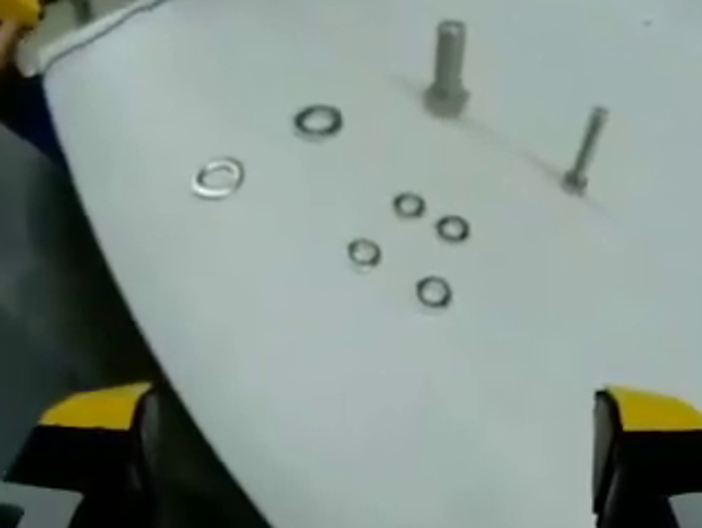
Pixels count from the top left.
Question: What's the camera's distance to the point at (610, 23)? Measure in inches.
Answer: 16.2 inches

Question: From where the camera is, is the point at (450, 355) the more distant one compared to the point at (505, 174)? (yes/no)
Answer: no

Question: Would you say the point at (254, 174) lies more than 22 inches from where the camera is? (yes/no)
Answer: no

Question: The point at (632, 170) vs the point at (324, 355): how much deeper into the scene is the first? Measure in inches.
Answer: 2.4 inches

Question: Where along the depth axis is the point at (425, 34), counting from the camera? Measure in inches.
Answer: 15.3 inches

